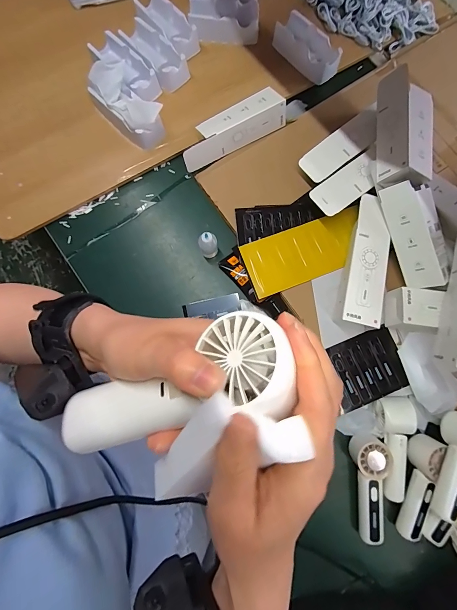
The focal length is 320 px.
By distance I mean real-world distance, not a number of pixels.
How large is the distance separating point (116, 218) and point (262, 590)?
0.617m

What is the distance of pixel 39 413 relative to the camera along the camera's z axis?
0.738 feet

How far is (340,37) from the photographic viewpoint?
2.266ft

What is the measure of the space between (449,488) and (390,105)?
0.651 m

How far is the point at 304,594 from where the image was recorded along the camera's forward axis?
577 millimetres

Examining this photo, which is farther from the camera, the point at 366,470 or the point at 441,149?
the point at 441,149

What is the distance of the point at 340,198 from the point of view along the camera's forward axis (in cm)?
56.0

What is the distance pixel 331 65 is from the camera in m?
0.638

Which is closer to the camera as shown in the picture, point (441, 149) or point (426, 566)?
point (426, 566)

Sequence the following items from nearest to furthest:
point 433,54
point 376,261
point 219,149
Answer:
point 376,261, point 219,149, point 433,54

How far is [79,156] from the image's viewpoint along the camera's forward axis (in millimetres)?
651

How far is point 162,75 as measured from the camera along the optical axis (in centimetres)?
63.6

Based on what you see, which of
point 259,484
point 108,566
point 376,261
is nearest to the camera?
point 259,484

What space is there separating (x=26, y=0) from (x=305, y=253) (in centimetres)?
89.4

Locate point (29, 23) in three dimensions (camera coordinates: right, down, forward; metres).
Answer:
(-0.470, -0.673, 0.684)

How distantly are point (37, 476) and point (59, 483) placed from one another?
21 mm

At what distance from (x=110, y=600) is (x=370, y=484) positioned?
0.447m

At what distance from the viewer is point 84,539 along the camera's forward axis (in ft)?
0.833

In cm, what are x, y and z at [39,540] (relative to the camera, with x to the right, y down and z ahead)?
(-11.5, 13.9, 22.5)

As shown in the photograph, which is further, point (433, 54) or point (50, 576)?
point (433, 54)

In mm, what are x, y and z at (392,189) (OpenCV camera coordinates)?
(288, -210, 526)

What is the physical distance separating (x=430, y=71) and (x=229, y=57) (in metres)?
0.499

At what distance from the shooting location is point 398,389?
0.586 meters
